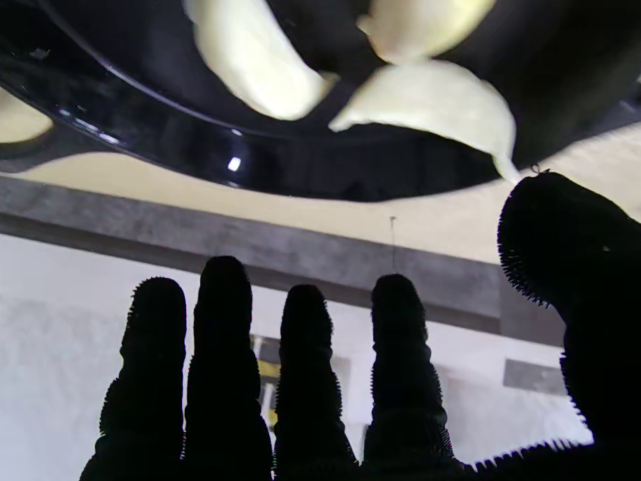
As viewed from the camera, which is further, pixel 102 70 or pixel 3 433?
pixel 3 433

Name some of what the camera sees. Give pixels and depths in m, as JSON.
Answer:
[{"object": "dumplings", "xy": [430, 103], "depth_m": 0.147}, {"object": "pan", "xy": [121, 117], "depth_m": 0.189}]

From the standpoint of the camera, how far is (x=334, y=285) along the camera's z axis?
473mm

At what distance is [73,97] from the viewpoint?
0.17 metres

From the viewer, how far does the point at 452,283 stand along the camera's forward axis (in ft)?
1.68

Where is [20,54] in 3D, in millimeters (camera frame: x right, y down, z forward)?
(-118, -73, 149)

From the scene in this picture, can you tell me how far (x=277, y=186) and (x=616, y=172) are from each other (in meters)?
0.20

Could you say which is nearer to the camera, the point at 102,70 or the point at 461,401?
the point at 102,70

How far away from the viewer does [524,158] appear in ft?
0.52

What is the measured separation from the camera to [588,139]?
130 millimetres

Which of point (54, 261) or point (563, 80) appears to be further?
point (54, 261)

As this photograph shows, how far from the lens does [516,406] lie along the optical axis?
0.50m

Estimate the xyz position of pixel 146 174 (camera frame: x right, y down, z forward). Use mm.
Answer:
(-160, -61, 352)

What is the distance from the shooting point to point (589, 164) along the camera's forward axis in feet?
0.71

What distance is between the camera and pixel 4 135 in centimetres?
30.0

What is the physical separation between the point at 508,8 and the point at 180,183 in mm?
312

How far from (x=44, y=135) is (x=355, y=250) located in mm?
357

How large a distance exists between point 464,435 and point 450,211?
0.31 meters
